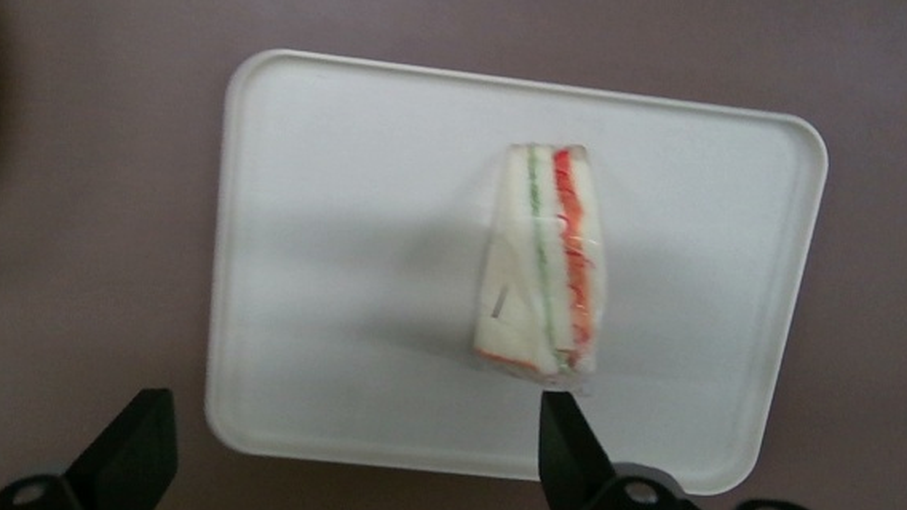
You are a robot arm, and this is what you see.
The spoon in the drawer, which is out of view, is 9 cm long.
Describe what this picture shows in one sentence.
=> A wrapped sandwich with green and red layers lies on a pale rectangular tray on a brownish surface, with black gripper fingers at the bottom edge.
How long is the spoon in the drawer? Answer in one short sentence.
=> The spoon in the drawer is 9 cm long.
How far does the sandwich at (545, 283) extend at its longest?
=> 5.9 inches
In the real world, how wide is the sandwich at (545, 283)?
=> 2.9 inches
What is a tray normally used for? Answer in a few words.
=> Carrying or serving items
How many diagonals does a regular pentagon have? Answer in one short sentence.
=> A regular pentagon has five diagonals.
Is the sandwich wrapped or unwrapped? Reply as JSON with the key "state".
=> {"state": "wrapped"}
